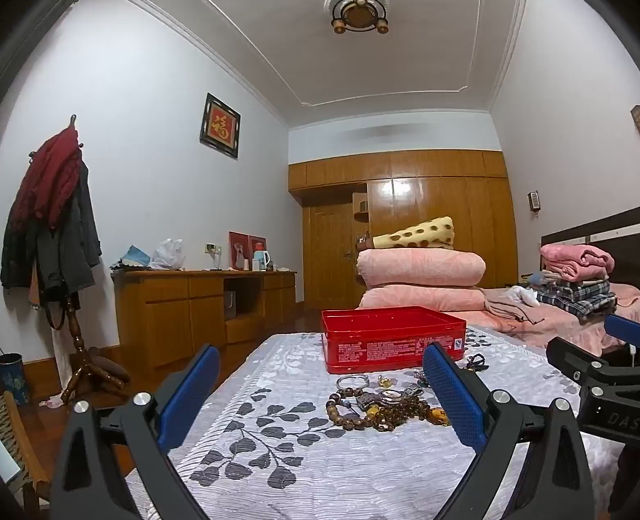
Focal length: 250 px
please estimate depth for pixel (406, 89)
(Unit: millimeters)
3018 millimeters.
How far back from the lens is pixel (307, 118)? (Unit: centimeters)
391.4 centimeters.
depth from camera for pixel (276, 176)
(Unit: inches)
147.2 inches.
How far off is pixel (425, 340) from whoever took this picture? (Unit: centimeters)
36.4 centimeters.
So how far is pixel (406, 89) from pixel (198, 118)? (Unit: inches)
114.9 inches.
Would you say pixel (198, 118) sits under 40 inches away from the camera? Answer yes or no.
No.
